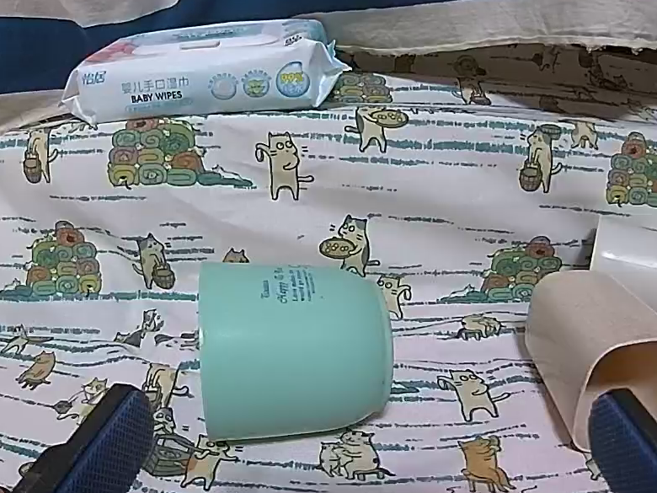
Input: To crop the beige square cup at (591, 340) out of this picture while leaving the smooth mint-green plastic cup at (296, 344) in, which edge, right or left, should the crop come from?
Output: Right.
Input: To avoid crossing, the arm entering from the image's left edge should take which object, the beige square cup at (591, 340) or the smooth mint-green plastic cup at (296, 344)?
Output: The smooth mint-green plastic cup.
